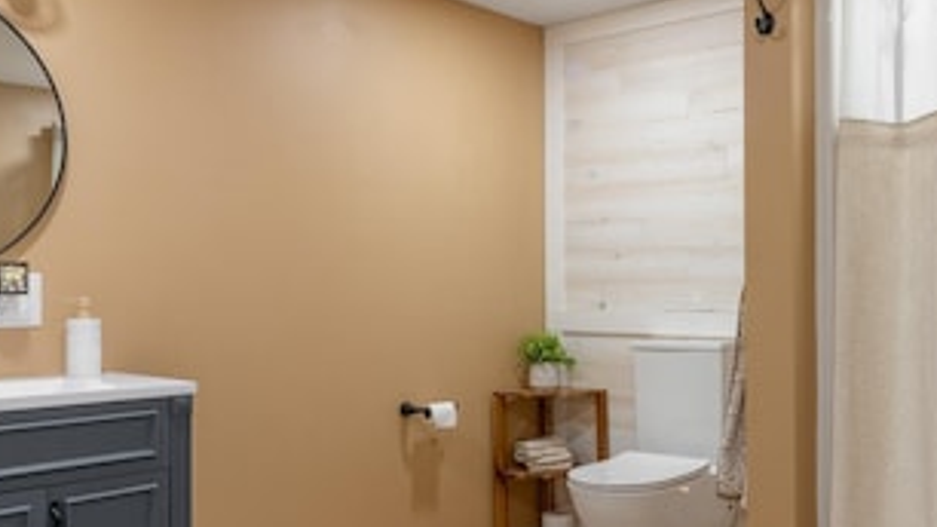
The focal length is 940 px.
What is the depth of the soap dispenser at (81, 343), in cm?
262.5
